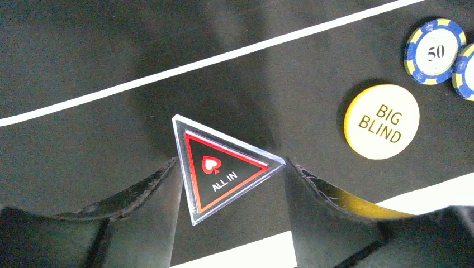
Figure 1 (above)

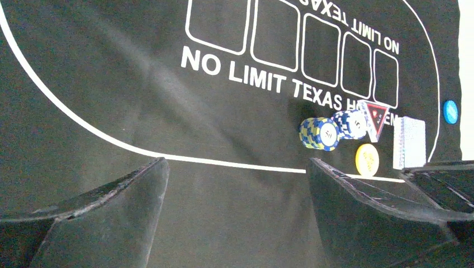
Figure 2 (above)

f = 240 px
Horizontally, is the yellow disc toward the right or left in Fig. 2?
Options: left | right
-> right
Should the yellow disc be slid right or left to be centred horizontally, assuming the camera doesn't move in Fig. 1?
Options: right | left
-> left
